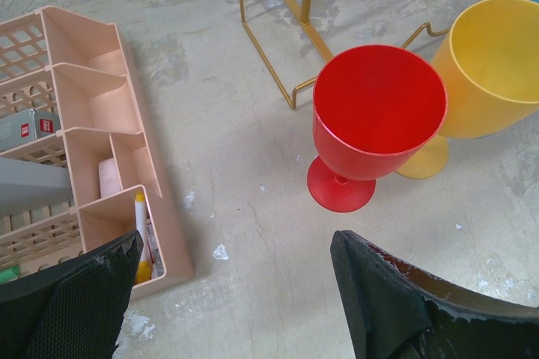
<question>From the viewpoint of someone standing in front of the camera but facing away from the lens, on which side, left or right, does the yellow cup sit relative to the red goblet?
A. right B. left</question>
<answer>A</answer>
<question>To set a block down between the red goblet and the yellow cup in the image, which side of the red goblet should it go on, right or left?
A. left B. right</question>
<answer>B</answer>
